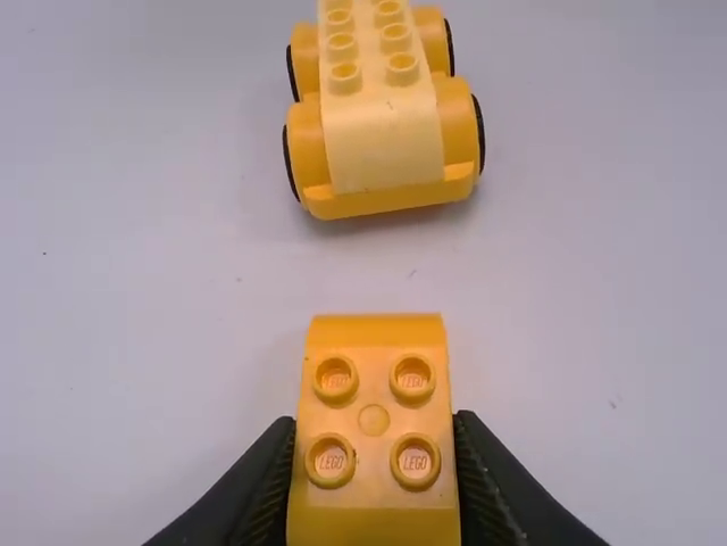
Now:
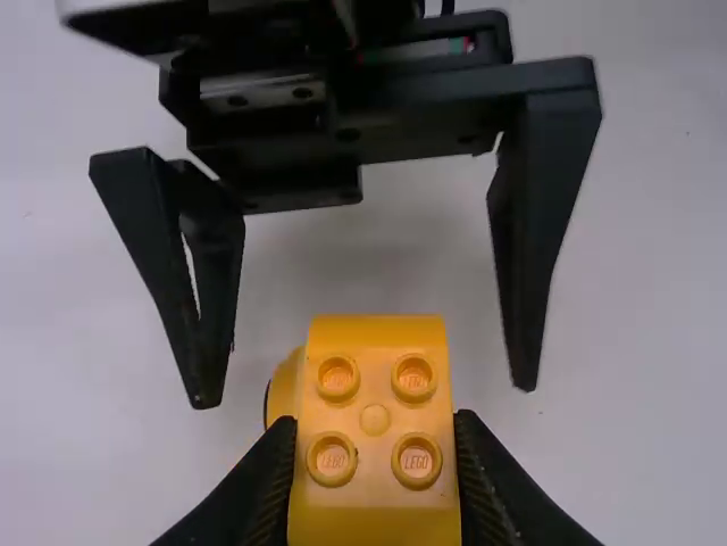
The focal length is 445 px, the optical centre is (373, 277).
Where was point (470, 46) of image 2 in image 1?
out of view
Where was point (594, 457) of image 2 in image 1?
[606, 95]
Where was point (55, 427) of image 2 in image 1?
[76, 151]
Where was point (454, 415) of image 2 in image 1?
on the gripper
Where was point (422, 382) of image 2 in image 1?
moved
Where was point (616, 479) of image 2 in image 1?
[629, 105]
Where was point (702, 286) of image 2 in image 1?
out of view
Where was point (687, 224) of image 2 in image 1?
out of view
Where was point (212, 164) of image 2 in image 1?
out of view
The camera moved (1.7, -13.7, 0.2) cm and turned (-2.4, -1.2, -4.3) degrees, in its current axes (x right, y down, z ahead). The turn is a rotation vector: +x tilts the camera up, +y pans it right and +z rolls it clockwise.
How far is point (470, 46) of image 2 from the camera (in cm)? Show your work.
Same point in image 1: out of view, so can't triangulate
Depth by eye: about 11.6 cm
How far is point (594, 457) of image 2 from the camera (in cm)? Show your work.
Same point in image 1: (606, 95)
Lens distortion: small
Without the rotation = (606, 95) rotated by (2.4, 1.2, 4.3) degrees = (636, 90)
Parallax in y = 90 - 457 = -367 px
Pixels from centre = 90 - 277 = -187 px
Depth = (focal length * move down - pixels from centre * move ahead) / parallax = (445 * (-13.7) - (-187) * 0.2) / (-367) = (-6096.5 - (-37.4)) / (-367) = -6059.1 / (-367) = 16.5 cm
